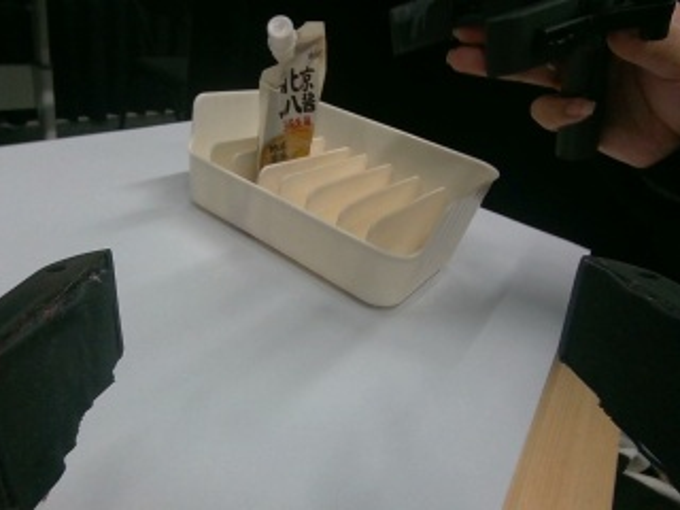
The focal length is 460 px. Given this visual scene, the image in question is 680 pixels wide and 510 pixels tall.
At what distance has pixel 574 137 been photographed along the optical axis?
30.8cm

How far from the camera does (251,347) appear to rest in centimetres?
27.1

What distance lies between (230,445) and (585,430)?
0.677 feet

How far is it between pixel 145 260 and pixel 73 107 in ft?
7.45

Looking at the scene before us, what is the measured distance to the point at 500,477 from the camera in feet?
0.78

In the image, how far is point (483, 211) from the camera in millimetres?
566

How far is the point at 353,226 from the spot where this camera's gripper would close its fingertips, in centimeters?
22.2

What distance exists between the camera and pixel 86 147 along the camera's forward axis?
0.46m

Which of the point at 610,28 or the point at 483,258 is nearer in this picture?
the point at 610,28

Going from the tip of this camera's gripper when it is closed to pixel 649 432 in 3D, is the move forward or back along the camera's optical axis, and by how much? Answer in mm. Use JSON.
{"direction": "back", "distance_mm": 39}

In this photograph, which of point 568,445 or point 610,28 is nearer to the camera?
point 610,28

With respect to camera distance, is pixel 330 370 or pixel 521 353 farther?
pixel 521 353

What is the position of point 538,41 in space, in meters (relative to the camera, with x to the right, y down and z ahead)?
(0.083, -0.090, 0.202)

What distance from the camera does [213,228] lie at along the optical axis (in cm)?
37.9

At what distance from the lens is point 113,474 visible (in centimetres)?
18.4

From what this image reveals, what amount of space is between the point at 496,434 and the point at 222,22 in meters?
1.39

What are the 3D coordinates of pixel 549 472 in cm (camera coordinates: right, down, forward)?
(10.7, 11.3, 24.8)

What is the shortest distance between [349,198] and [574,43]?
194 millimetres

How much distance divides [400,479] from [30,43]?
1.93m

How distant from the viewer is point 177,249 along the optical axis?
0.34 metres

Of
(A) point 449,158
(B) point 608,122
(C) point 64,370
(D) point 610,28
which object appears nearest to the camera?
(C) point 64,370

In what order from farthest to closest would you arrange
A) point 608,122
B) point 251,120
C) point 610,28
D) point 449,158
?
point 251,120, point 449,158, point 608,122, point 610,28

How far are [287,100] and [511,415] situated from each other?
0.27 metres

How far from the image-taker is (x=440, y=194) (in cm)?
38.7

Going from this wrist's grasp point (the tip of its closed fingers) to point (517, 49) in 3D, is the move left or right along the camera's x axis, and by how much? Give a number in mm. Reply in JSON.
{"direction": "right", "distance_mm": 75}

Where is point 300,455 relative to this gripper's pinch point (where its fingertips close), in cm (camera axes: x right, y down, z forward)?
(-1.8, 8.7, 10.2)

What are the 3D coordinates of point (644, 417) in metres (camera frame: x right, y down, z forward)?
(0.047, 0.025, 0.076)
